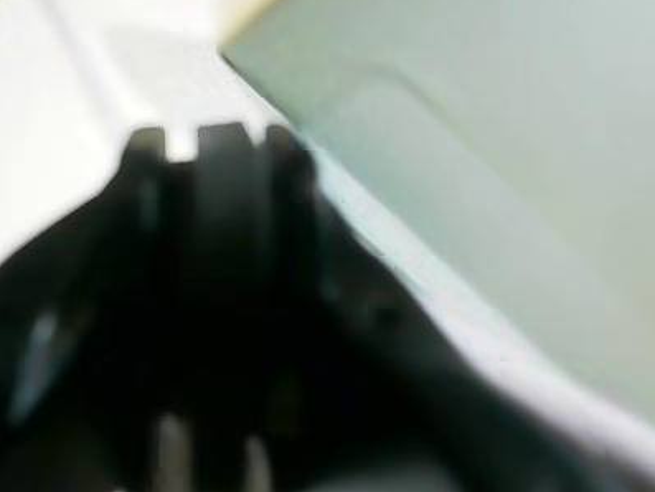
Where along the depth axis is the spot at pixel (541, 339), counting from the camera (inches)?
33.7
distance camera the spot at pixel (207, 73)
(in inches)
28.1
Say whether the spot at pixel (530, 246) is located less than 80 inches from the camera that shot this. Answer yes or no.
yes
Please determine how far apart the spot at pixel (530, 246) and the spot at pixel (502, 43) are. (in inches)
7.4
